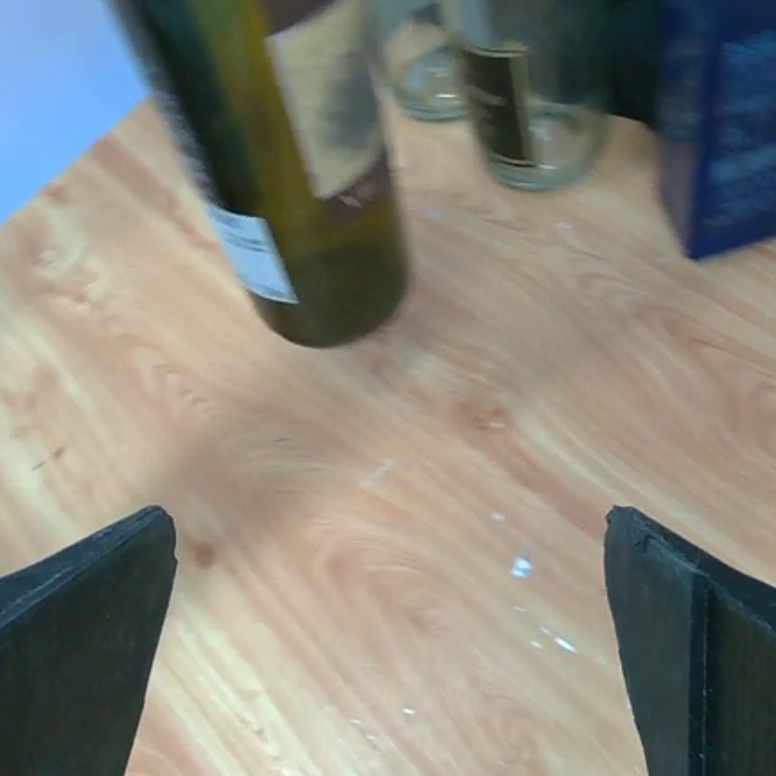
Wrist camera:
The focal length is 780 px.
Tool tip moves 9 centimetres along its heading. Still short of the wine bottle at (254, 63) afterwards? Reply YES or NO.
YES
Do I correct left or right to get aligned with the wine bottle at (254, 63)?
Left
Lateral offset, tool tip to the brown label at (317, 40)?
Left by 2.5 centimetres
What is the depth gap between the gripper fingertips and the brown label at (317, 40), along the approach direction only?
15.8 centimetres
